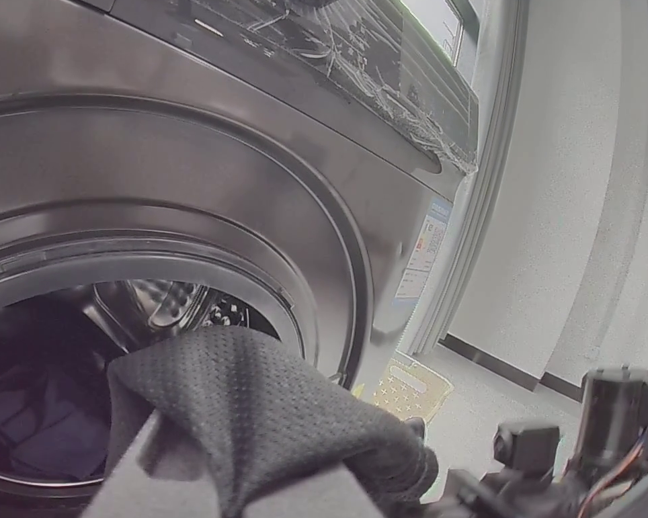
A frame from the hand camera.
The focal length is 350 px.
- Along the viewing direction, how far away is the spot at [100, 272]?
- I'd estimate 14.1 centimetres.
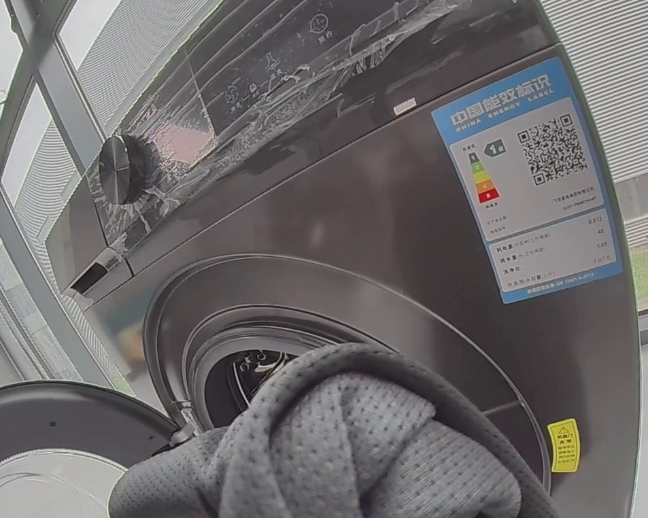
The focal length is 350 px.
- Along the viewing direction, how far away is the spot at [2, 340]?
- I'd estimate 253.5 centimetres.
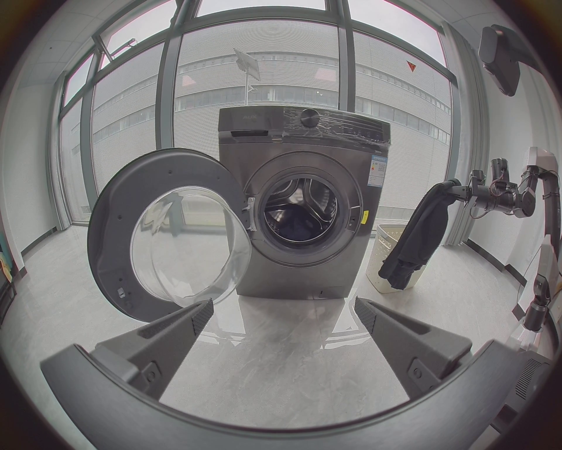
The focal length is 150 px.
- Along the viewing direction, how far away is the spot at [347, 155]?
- I'd estimate 44.1 centimetres.
